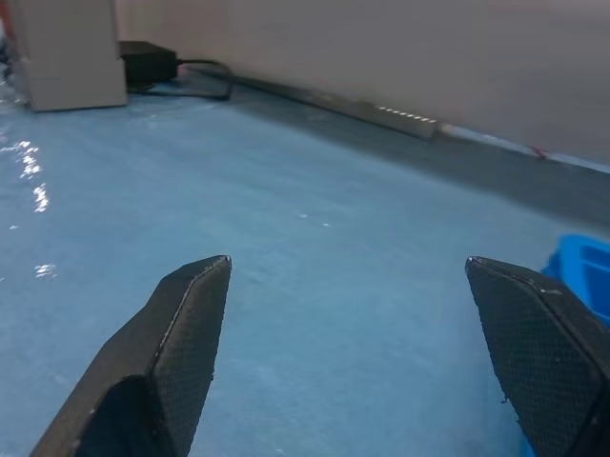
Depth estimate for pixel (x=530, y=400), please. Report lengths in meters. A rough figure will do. Roughly 0.07 m from the viewpoint.
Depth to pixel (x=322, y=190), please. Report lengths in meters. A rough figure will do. It's about 0.40 m away.
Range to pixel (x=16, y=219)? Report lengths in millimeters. Pixel (x=16, y=219) sits about 285 mm away.
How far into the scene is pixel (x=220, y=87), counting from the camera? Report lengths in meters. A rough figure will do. Roughly 0.72 m from the viewpoint.
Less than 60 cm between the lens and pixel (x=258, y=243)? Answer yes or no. yes
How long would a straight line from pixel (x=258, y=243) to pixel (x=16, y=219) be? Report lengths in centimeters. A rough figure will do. Roughly 19 cm in a straight line.
